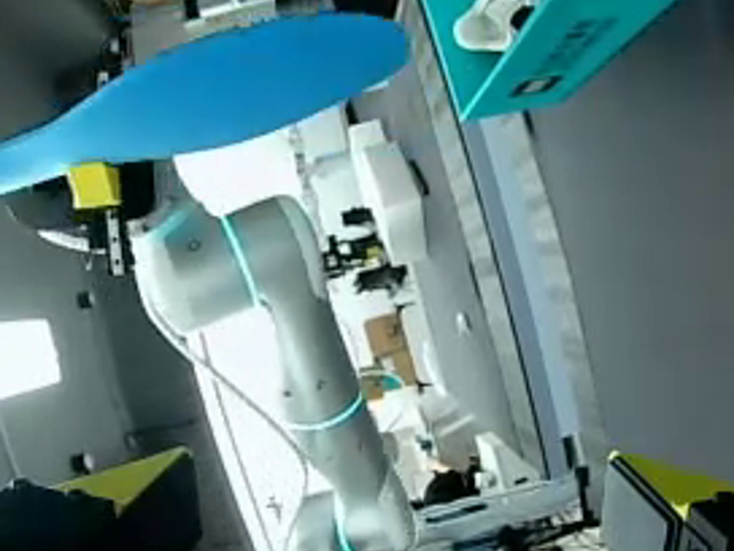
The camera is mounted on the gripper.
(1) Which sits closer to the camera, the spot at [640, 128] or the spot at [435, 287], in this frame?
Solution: spot at [640, 128]
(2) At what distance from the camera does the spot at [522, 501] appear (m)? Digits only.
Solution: 2.09
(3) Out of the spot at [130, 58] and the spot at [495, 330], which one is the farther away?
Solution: spot at [130, 58]
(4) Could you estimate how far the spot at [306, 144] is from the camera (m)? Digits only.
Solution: 4.74
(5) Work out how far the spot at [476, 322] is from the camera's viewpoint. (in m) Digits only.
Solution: 1.60
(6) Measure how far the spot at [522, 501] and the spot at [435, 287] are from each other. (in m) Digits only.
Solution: 0.93
